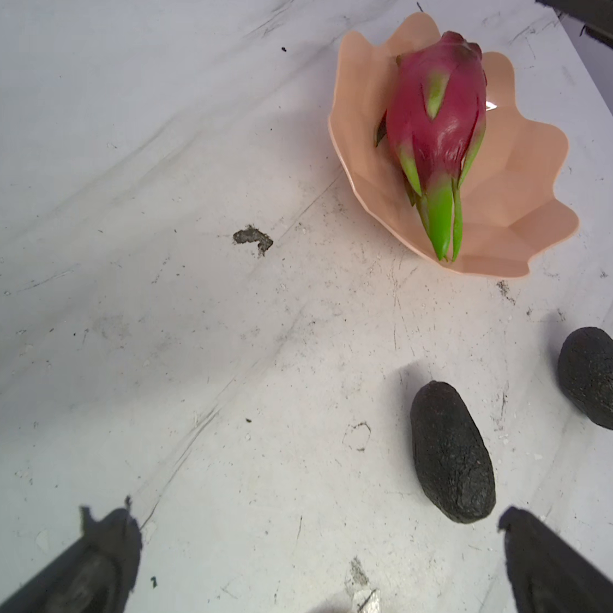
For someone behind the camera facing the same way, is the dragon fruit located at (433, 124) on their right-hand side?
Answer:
Yes.
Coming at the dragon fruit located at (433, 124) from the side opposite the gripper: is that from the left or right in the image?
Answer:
Right.
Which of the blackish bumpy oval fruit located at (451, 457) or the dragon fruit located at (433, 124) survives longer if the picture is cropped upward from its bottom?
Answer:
The dragon fruit.
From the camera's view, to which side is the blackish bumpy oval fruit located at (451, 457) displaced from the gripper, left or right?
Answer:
Right.
